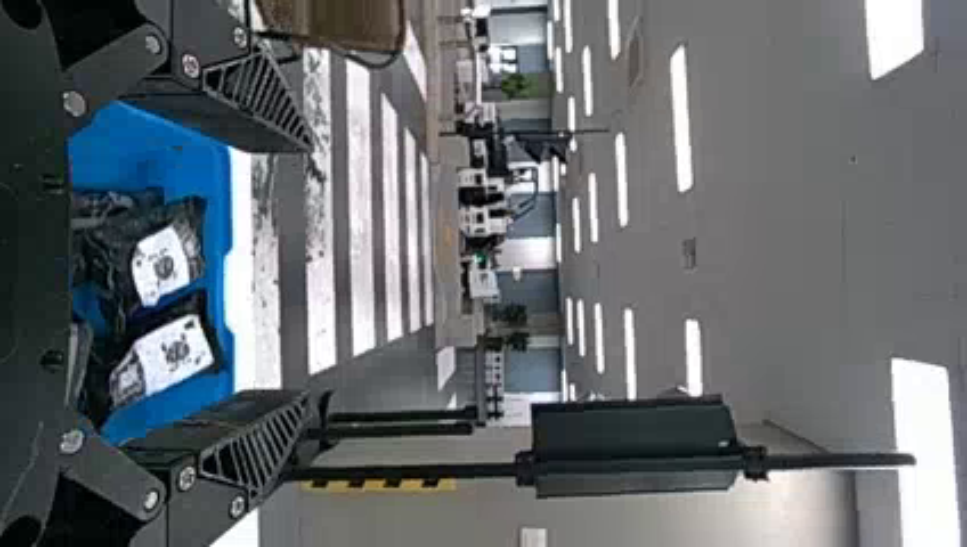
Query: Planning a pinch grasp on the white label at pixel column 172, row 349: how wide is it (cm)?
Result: 5.9 centimeters.
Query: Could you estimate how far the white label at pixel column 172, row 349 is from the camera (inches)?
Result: 18.2 inches.
